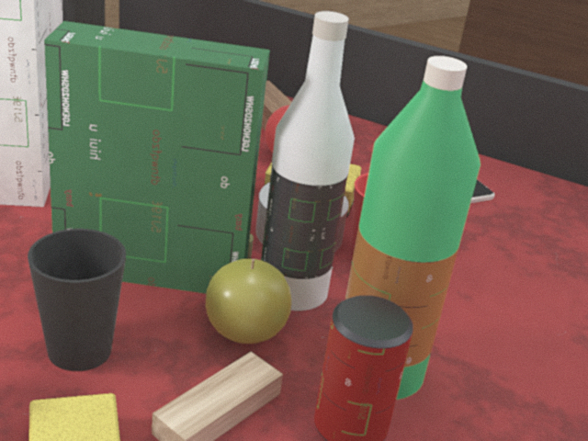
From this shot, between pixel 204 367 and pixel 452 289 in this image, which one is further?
pixel 452 289

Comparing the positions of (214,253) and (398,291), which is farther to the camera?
(214,253)

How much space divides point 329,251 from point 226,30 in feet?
2.167

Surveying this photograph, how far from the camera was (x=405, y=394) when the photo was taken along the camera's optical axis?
2.507ft

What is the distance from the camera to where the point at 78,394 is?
72.2 cm

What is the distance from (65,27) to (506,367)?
1.762ft

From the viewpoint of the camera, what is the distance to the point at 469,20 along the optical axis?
2859mm

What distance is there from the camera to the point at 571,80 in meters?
2.796

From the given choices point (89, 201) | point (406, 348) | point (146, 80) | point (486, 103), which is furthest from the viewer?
point (486, 103)

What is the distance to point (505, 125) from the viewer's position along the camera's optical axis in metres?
1.238

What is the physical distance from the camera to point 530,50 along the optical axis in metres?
2.812

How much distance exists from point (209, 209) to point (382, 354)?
0.255 m

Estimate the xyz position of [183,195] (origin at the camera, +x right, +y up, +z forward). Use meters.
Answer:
(-0.108, 0.025, 0.806)

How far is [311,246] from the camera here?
820 millimetres

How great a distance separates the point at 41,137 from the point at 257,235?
27.0 cm

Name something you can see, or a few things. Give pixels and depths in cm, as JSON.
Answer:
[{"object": "block", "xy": [218, 401], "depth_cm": 70.0}]

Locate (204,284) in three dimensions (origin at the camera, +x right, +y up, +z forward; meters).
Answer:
(-0.093, -0.066, 0.859)

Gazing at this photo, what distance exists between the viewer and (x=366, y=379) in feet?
2.151
